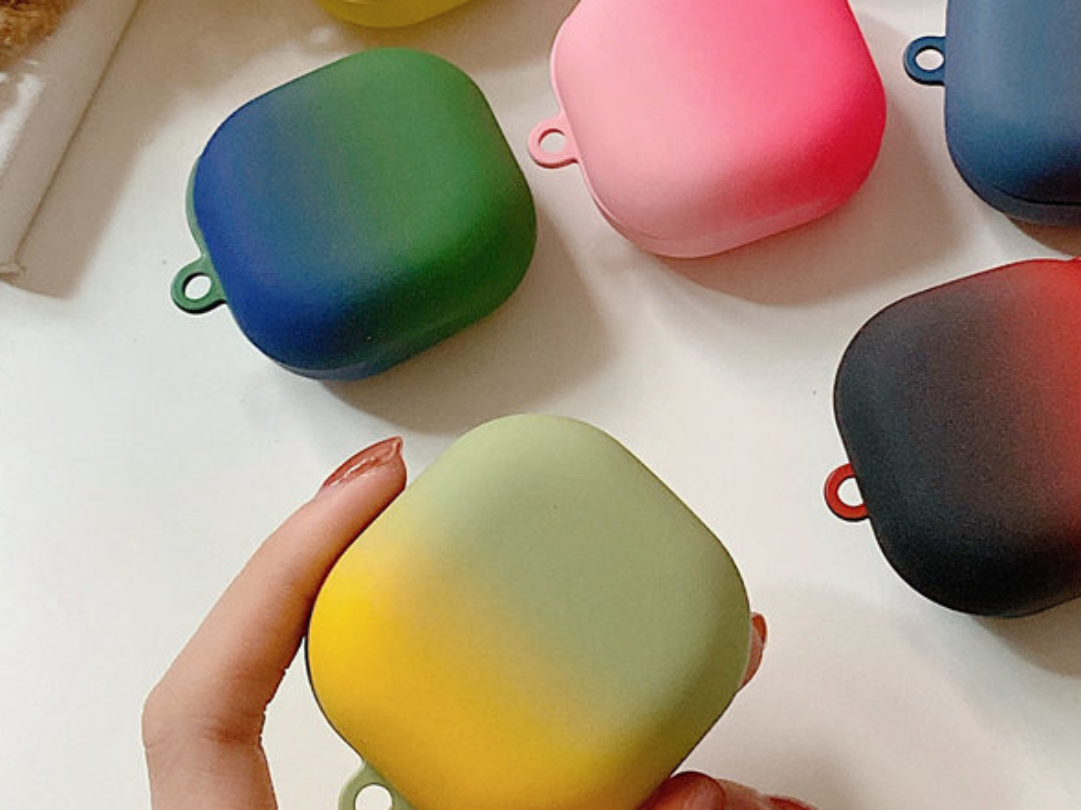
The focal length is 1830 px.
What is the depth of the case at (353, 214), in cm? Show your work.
Edge pixels: (187, 218), (537, 218)
Actual span ≈ 5.9 cm
Apparent span = 537 − 187 = 350 px
Depth = focal length × actual span / apparent span = 1830 × 5.9 / 350 = 30.8 cm
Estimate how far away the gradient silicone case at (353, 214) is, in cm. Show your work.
Edge pixels: (186, 214), (536, 214)
Actual span ≈ 5.9 cm
Apparent span = 536 − 186 = 350 px
Depth = focal length × actual span / apparent span = 1830 × 5.9 / 350 = 30.8 cm
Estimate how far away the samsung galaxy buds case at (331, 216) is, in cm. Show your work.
Edge pixels: (185, 214), (536, 214)
Actual span ≈ 5.9 cm
Apparent span = 536 − 185 = 351 px
Depth = focal length × actual span / apparent span = 1830 × 5.9 / 351 = 30.8 cm
